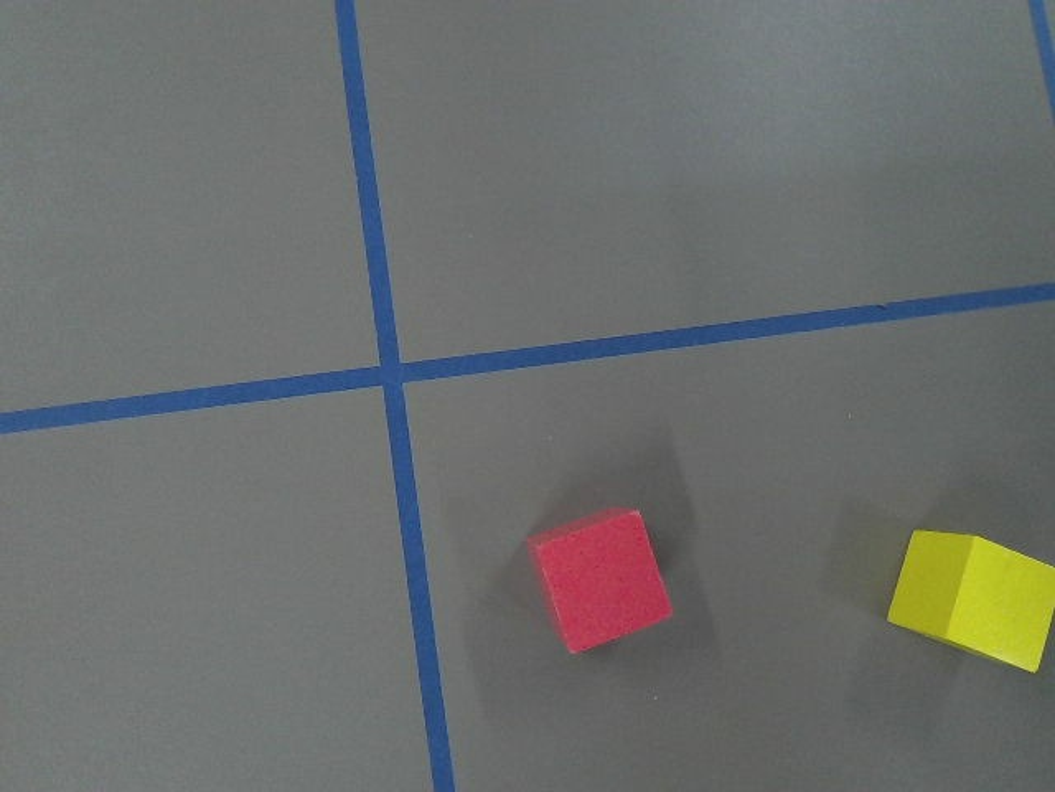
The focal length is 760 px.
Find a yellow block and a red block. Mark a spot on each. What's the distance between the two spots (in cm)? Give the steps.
Yellow block: pixel (968, 593), depth: about 35.9 cm
Red block: pixel (595, 561), depth: about 33.8 cm
Difference across the image: about 17.8 cm
Depth difference = 35.9 - 33.8 = 2.1 cm
Straight-line distance = sqrt(difference across the image^2 + depth difference^2) = sqrt(17.8^2 + 2.1^2) = 17.9 cm
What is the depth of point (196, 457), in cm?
37.0
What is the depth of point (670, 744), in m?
0.383
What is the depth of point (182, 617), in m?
0.362
